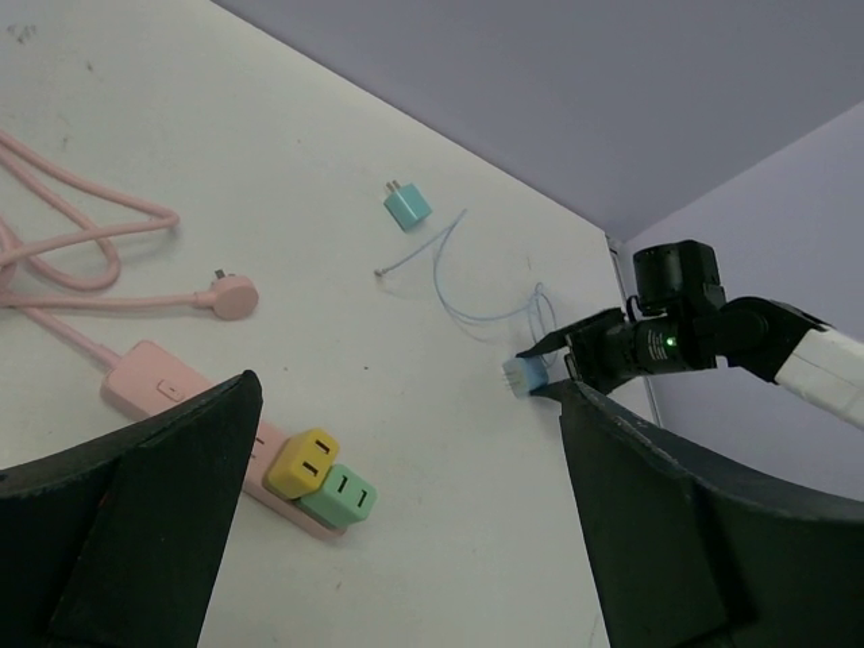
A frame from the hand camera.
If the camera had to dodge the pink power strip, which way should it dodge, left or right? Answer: right
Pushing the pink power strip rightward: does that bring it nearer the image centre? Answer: yes
